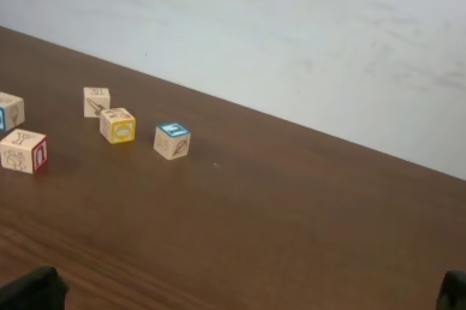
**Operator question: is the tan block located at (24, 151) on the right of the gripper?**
nope

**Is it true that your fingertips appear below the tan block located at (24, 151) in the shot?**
Yep.

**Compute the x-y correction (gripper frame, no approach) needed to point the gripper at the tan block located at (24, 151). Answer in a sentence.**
It's 0.213 m left and 0.086 m down in the gripper's frame.

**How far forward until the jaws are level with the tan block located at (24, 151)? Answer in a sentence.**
The approach depth from the fingertips to the tan block located at (24, 151) is about 0.256 m.

